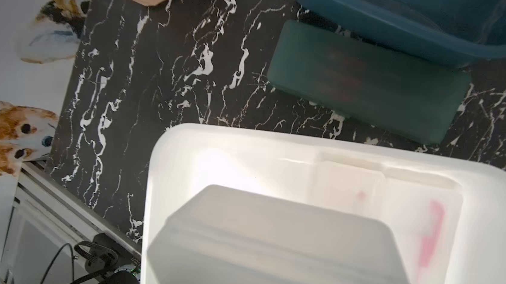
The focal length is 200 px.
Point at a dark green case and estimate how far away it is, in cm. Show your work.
Location: (365, 81)
Endpoints: (274, 51), (456, 112)
Size in pixels = sqrt((456 - 274)^2 + (112 - 51)^2) = 192 px
Physical size ≈ 19.2 cm
Depth = focal length * physical size / size in pixels = 200 * 19.2 / 192 = 20.0 cm
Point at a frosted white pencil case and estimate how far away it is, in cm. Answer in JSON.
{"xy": [409, 213], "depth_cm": 21.1}
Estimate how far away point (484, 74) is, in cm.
20.8
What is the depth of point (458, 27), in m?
0.210
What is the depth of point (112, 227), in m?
0.329
